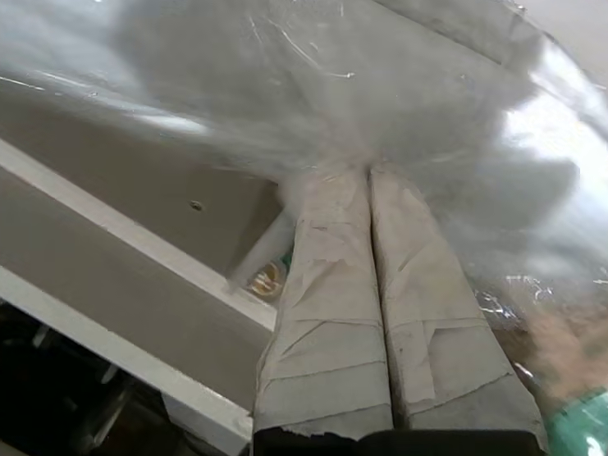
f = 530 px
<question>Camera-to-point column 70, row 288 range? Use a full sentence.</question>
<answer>The z-distance from the camera to point column 70, row 288 is 25.9 centimeters.</answer>
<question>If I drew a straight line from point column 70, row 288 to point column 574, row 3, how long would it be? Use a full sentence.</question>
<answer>A straight line from point column 70, row 288 to point column 574, row 3 would be 33.4 centimeters long.</answer>
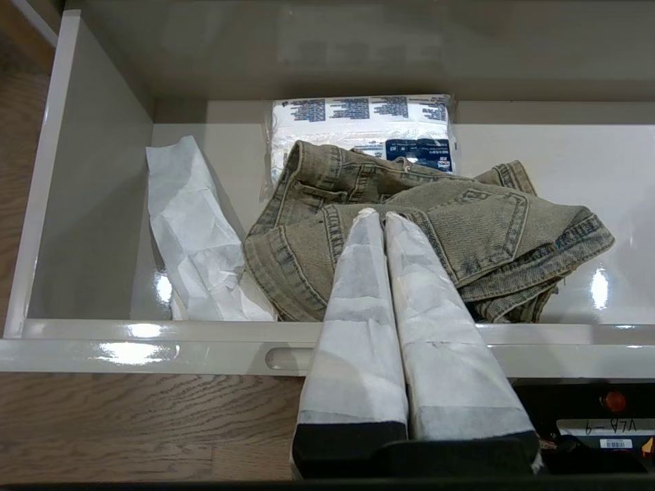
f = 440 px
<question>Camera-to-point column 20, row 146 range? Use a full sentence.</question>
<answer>The z-distance from the camera to point column 20, row 146 is 97.4 centimeters.</answer>
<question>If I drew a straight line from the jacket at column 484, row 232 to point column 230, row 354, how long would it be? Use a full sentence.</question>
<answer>A straight line from the jacket at column 484, row 232 to point column 230, row 354 would be 19.2 centimeters long.</answer>
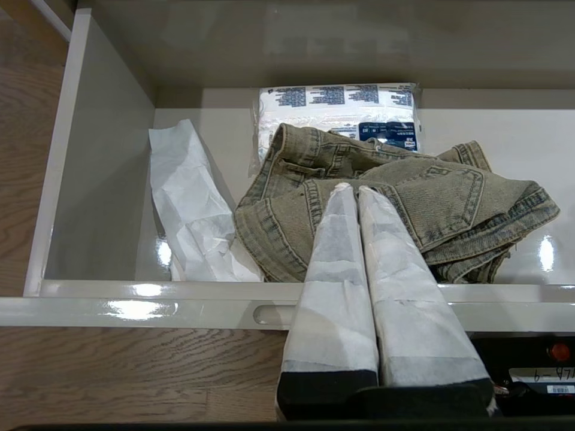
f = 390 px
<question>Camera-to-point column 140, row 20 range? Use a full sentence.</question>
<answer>The z-distance from the camera to point column 140, row 20 is 40.1 centimeters.</answer>
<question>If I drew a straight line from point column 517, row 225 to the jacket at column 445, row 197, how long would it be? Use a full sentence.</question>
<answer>A straight line from point column 517, row 225 to the jacket at column 445, row 197 would be 6.5 centimeters long.</answer>
